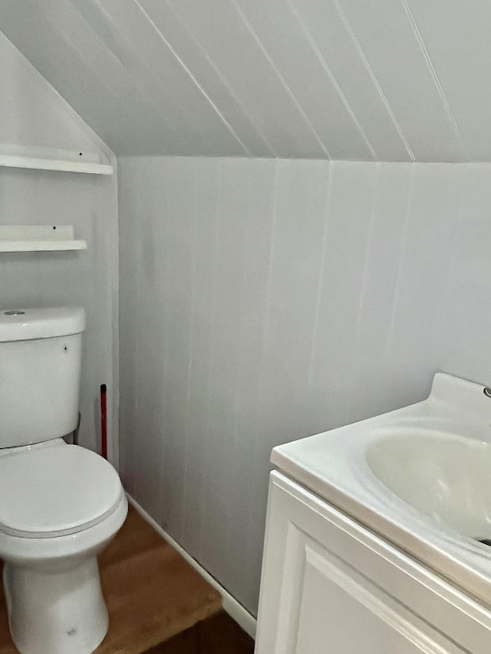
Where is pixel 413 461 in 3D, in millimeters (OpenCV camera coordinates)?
(325, 260, 1130)

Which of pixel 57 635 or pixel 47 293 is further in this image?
pixel 47 293

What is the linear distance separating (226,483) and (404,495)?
2.66ft

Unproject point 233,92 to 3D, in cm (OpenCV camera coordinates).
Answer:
(-3, -55, 140)

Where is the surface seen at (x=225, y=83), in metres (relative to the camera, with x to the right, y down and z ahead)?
(-0.05, -0.57, 1.40)

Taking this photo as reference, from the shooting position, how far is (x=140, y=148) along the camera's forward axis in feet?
6.40

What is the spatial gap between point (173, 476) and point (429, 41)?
5.22 feet

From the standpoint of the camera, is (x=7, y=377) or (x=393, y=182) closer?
(x=393, y=182)

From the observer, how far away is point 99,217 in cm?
215

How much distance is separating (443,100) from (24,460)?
145 cm

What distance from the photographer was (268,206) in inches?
61.2

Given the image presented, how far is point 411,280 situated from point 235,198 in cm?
60

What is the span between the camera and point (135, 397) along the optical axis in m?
2.24

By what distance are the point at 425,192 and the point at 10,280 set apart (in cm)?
142

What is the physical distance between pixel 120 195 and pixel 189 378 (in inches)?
28.8

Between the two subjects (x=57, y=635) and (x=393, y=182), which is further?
(x=57, y=635)

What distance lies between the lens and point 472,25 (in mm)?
893

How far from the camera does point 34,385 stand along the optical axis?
1847mm

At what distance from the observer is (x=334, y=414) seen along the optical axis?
146 cm

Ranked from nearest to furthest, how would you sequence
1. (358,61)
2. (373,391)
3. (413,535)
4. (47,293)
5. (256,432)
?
(413,535)
(358,61)
(373,391)
(256,432)
(47,293)

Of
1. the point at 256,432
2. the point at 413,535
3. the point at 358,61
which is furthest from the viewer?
the point at 256,432

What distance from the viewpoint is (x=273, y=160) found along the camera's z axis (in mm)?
1521

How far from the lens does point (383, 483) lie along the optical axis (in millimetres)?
1006
